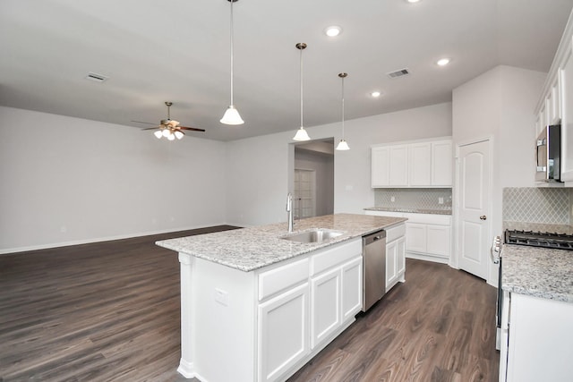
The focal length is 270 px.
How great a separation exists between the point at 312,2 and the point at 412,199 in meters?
4.24

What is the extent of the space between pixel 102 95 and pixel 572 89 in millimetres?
5676

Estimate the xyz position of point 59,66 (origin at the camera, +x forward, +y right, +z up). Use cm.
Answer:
(347, -290, 159)

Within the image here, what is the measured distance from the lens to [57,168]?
19.2 ft

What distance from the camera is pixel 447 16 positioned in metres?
2.47

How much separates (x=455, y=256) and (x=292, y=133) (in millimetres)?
4780

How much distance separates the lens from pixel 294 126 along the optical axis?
7000 mm

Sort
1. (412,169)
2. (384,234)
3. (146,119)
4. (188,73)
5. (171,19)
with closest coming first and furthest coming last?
(171,19) < (384,234) < (188,73) < (412,169) < (146,119)

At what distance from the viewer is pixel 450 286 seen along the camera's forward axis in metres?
3.57

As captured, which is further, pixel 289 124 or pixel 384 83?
pixel 289 124

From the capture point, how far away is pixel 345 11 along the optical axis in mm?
2398

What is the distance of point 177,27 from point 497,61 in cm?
375

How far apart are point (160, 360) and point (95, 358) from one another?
51cm

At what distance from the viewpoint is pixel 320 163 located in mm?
10641

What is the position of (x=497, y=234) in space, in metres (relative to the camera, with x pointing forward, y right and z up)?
(3.55, 2.76, -0.57)

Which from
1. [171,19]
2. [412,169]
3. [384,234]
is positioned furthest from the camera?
[412,169]

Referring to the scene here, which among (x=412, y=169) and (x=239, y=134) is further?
(x=239, y=134)

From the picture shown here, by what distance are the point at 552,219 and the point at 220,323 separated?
388 cm

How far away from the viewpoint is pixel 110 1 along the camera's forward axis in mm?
2252

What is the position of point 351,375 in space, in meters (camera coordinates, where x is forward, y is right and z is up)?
(1.92, 0.46, -1.31)

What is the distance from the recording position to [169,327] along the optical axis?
2.56 m

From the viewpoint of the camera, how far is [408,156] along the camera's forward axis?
16.5ft

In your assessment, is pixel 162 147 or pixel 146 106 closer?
pixel 146 106
